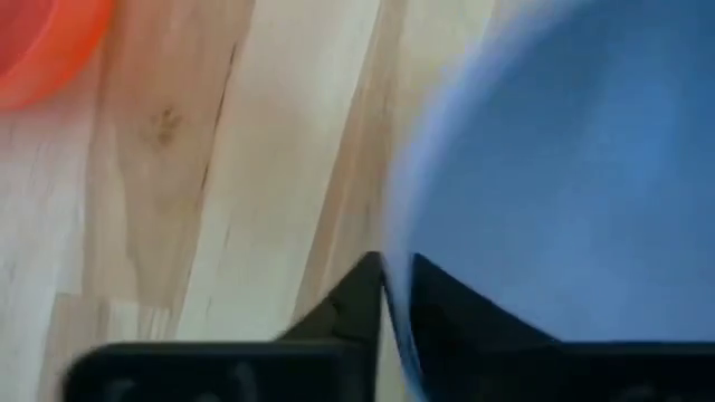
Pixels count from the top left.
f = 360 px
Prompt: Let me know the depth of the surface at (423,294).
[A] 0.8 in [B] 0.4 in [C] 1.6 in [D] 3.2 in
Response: [D] 3.2 in

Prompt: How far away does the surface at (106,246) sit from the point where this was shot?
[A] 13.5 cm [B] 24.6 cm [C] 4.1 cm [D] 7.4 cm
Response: [A] 13.5 cm

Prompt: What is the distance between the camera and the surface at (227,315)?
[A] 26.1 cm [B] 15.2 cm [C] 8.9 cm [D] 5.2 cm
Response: [B] 15.2 cm

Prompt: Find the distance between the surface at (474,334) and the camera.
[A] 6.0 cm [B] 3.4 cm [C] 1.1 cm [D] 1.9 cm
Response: [A] 6.0 cm

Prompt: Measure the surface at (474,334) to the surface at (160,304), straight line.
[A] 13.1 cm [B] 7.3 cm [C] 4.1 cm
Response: [A] 13.1 cm

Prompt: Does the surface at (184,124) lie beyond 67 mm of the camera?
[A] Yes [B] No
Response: [A] Yes

